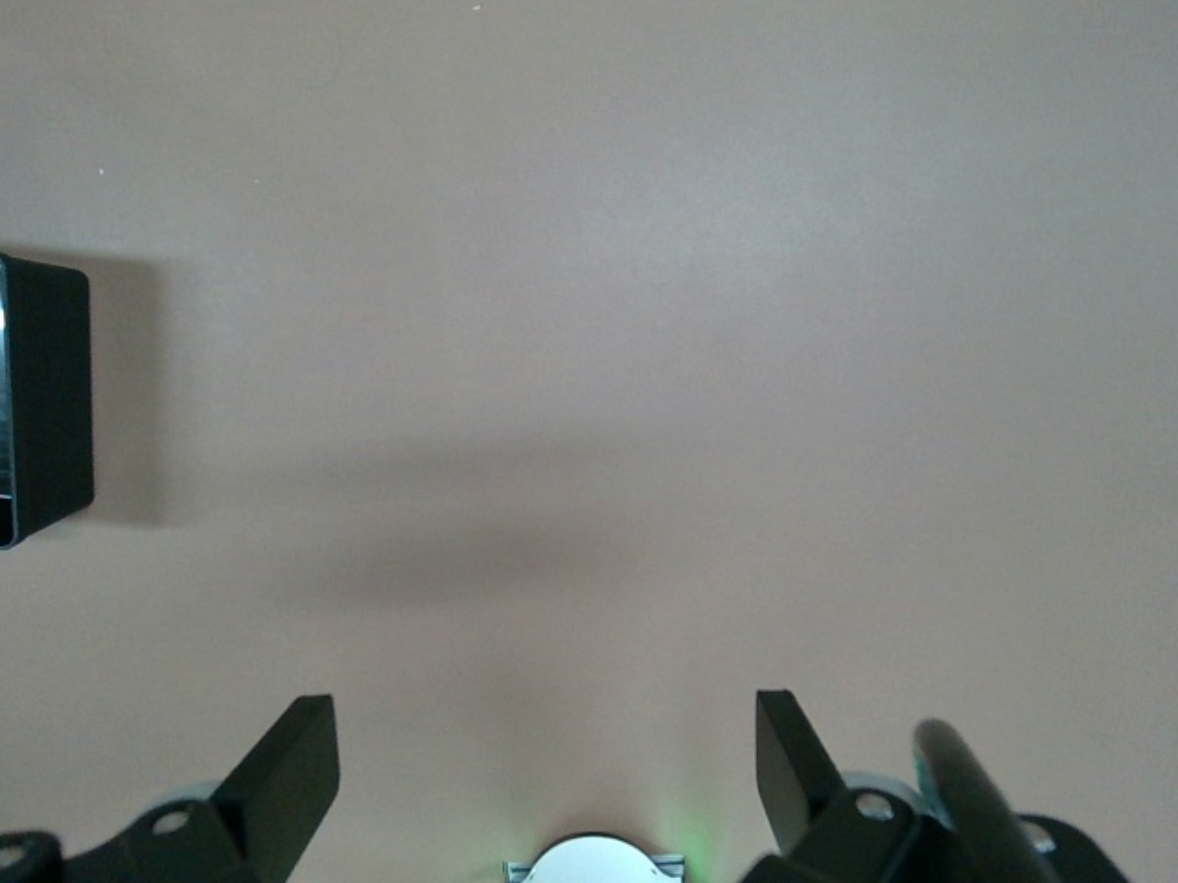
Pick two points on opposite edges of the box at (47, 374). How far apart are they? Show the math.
True span ≈ 22.2 cm
Opposite edges: (47, 265), (47, 527)
Span in pixels = 527 - 265 = 262 px
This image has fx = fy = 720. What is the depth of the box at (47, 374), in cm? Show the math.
Depth = focal length * true span / span in pixels = 720 * 22.2 / 262 = 61.0 cm
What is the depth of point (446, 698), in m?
0.710
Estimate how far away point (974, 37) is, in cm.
58.7
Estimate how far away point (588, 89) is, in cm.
60.3
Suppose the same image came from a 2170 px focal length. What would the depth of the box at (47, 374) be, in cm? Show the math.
Depth = focal length * true span / span in pixels = 2170 * 22.2 / 262 = 183.9 cm
